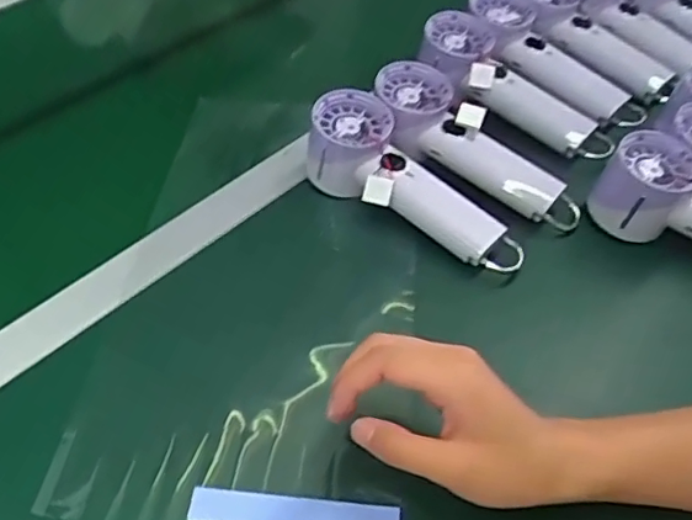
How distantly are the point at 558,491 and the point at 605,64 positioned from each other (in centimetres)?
46.4

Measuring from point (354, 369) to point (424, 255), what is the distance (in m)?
0.186

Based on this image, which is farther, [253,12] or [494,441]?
[253,12]

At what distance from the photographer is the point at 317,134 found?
54.5 centimetres

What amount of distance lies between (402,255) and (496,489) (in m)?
0.214

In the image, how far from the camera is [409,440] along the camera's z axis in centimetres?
35.9

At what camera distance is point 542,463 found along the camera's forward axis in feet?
1.180

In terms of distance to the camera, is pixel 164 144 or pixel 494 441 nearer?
pixel 494 441

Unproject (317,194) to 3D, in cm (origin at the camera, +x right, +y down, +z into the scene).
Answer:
(-2.3, -5.3, 57.0)

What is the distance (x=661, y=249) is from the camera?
0.545 m

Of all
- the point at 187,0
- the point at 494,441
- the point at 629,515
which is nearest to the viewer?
the point at 494,441

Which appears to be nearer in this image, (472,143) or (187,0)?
(472,143)

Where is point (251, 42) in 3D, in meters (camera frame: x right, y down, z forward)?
(-0.175, -0.403, 1.328)

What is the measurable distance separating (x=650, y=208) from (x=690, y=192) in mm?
29

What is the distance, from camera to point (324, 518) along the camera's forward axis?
1.323ft

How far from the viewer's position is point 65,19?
4.176ft

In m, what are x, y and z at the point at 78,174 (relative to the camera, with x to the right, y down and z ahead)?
(-0.248, -0.079, 0.662)

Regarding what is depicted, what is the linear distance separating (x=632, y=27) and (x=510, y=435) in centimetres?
51.9

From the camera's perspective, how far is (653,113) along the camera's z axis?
0.642 metres

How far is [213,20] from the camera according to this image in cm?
127.3

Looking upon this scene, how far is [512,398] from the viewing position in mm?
372

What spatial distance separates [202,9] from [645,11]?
2.553ft

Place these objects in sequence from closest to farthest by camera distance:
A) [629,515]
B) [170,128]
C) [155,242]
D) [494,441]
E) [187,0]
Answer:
[494,441]
[629,515]
[155,242]
[170,128]
[187,0]
